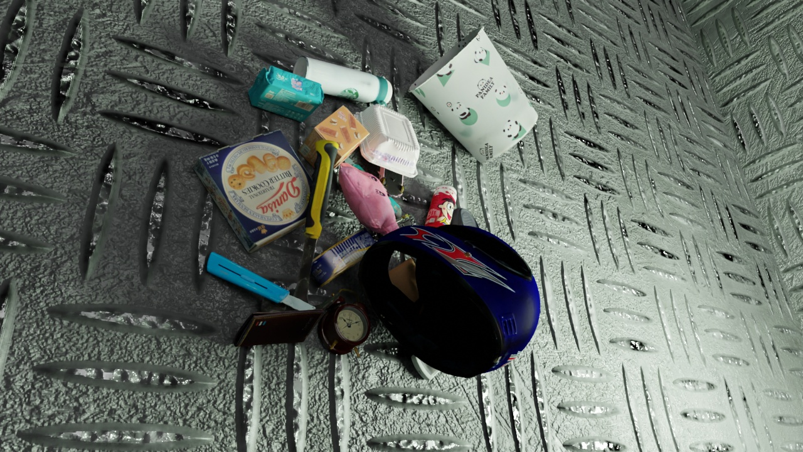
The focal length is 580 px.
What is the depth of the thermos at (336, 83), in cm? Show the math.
Opposite edges: (293, 69), (392, 94)
Actual span across the line of sight ≈ 22.3 cm
Span in the image = sqrt((392 - 293)^2 + (94 - 69)^2) = 102 px
Depth = focal length * actual span / span in the image = 580 * 22.3 / 102 = 126.8 cm
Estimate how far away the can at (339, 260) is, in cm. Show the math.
Opposite edges: (311, 277), (373, 234)
Actual span across the line of sight ≈ 14.0 cm
Span in the image = sqrt((373 - 311)^2 + (277 - 234)^2) = 75 px
Depth = focal length * actual span / span in the image = 580 * 14.0 / 75 = 108.3 cm
